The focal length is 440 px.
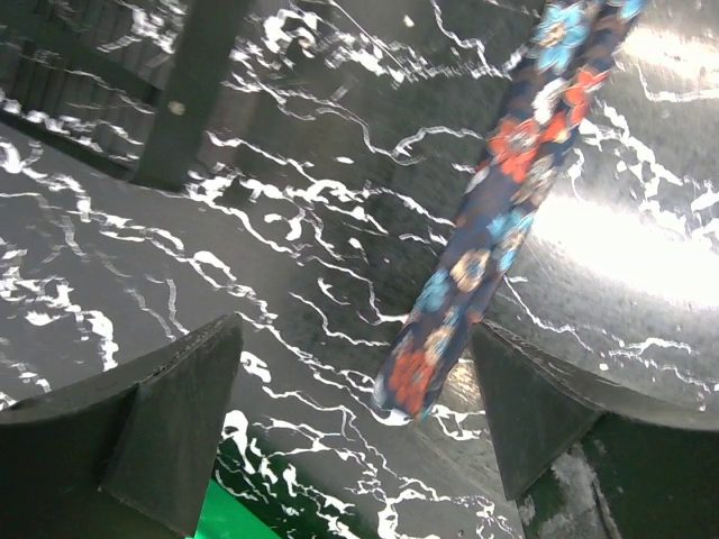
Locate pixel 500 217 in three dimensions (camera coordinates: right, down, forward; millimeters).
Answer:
(89, -36, 279)

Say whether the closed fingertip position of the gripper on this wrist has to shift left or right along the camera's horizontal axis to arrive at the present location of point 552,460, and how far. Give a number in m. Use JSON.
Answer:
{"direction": "right", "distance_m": 0.041}

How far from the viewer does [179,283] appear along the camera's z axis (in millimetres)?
354

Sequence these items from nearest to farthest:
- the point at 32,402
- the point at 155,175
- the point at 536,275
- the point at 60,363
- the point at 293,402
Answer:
the point at 32,402, the point at 536,275, the point at 155,175, the point at 293,402, the point at 60,363

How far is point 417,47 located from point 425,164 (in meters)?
0.08

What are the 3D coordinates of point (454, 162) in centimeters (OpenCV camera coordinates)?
(6.1, -7.3, 28.8)

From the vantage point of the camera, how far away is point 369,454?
30.7cm

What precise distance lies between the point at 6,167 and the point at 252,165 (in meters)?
0.27

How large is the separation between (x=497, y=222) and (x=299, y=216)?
5.48 inches

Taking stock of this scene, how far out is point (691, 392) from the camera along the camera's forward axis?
0.25 m

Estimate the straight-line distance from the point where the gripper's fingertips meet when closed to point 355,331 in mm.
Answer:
162

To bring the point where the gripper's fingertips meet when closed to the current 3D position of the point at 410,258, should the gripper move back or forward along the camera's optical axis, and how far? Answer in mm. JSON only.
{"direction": "forward", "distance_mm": 148}

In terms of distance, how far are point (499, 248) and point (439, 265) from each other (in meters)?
0.04

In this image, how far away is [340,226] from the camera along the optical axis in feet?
1.02

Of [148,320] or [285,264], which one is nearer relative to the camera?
[285,264]

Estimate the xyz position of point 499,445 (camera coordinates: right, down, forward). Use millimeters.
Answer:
(38, 48, 121)

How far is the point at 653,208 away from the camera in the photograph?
254mm

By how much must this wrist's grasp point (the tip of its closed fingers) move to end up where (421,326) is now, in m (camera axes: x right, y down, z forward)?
(0.042, 0.016, 0.143)

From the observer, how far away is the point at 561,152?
0.27 metres

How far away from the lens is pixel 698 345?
0.25 m

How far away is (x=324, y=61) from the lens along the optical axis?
0.32 metres

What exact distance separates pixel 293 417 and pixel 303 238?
0.13 m

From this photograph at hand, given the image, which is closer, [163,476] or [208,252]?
[163,476]

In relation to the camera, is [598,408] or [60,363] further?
[60,363]

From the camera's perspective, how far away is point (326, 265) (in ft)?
1.03

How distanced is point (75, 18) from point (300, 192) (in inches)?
10.89

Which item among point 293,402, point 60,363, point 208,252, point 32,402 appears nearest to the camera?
point 32,402
